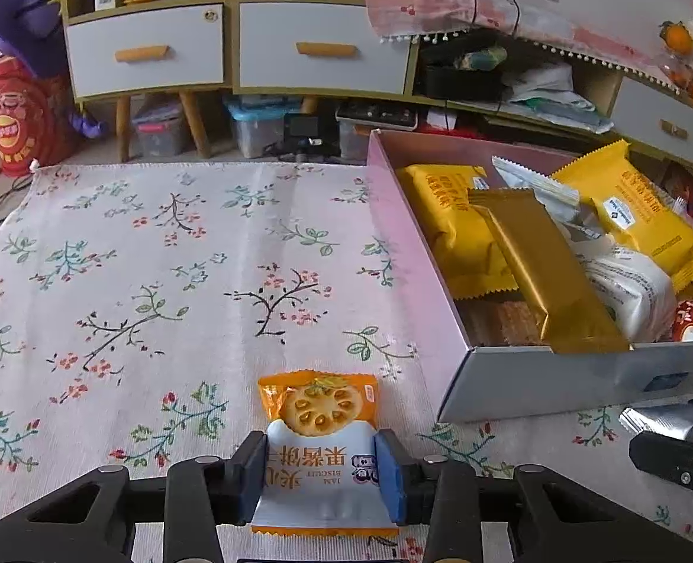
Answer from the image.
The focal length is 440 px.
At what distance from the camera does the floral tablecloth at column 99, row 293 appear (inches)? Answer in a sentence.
The floral tablecloth at column 99, row 293 has a depth from the camera of 8.5in.
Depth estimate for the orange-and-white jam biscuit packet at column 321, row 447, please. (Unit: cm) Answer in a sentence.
From the viewpoint of this photo, the orange-and-white jam biscuit packet at column 321, row 447 is 14.1cm away.
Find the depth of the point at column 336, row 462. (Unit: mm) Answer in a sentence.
The point at column 336, row 462 sits 137mm from the camera.
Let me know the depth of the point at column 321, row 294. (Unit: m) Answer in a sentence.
In this image, the depth of the point at column 321, row 294 is roughly 0.230m.
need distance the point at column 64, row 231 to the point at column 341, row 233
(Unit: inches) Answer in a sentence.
As the crow flies, the point at column 64, row 231 to the point at column 341, row 233 is 7.4in.
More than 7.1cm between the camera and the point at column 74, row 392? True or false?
True
